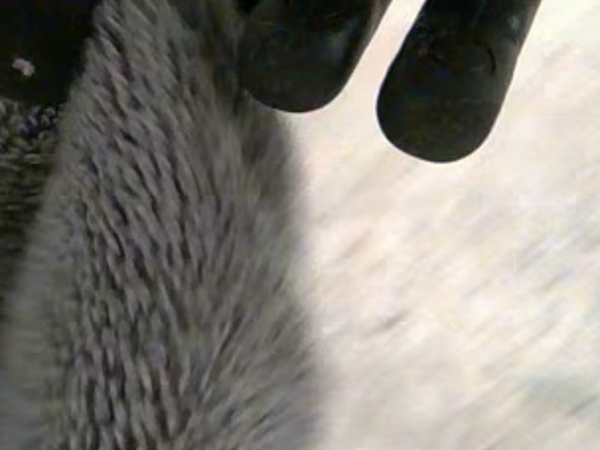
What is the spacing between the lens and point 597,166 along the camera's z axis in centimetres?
60.3

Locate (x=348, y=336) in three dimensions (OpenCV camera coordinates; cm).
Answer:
(3.1, 7.6, 55.5)

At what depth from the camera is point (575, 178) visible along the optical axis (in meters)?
0.600

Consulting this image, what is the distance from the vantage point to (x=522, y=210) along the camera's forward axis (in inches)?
23.25

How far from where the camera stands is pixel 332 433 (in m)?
0.527

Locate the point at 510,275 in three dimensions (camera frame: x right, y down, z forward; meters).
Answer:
(0.143, 0.034, 0.570)

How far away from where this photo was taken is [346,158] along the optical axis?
0.616 meters

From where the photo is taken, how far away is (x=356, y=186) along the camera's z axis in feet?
1.986

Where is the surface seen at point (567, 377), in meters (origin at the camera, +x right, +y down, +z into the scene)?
(0.170, 0.097, 0.538)

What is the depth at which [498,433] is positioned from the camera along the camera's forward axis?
1.720 feet

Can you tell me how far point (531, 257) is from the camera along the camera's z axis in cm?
57.5

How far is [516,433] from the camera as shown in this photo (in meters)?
0.524
